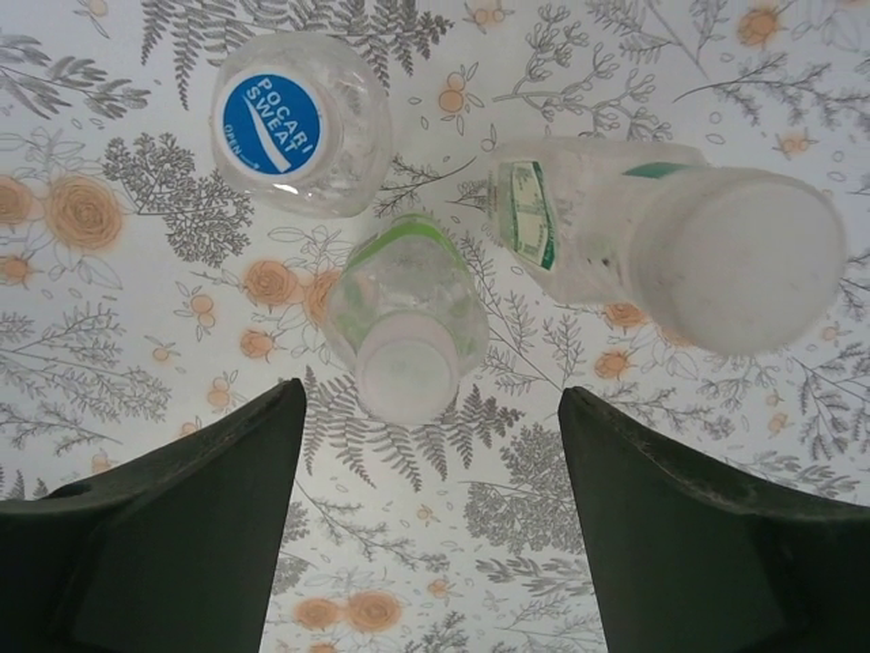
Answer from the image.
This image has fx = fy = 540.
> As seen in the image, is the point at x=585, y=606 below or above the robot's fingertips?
below
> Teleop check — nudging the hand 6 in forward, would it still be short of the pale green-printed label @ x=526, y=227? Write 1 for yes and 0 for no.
0
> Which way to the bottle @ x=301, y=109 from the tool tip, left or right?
left
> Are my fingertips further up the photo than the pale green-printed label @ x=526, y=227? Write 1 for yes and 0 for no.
0
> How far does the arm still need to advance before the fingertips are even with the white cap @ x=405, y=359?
14 mm
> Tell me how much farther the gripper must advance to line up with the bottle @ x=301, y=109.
47 mm
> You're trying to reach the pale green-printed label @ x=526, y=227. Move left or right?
right
